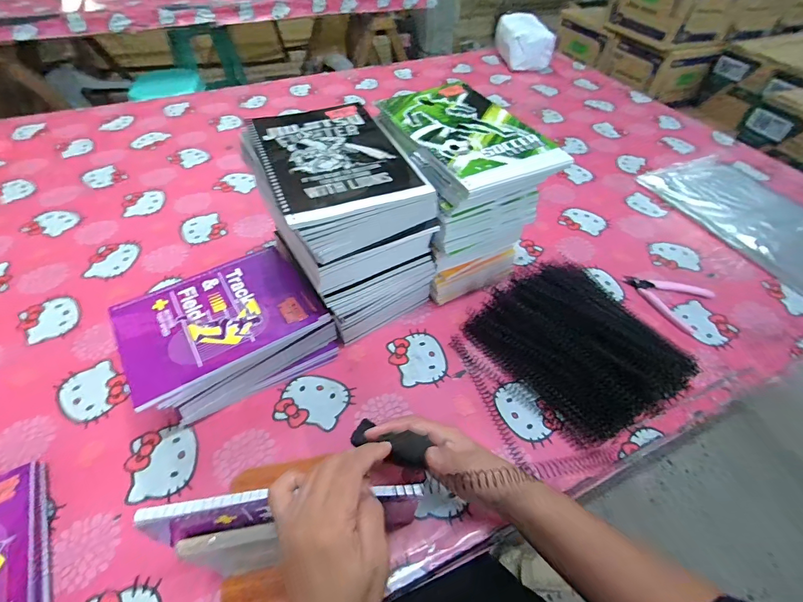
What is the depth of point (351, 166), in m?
0.413
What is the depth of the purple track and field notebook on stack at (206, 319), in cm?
45.2
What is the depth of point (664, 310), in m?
0.595
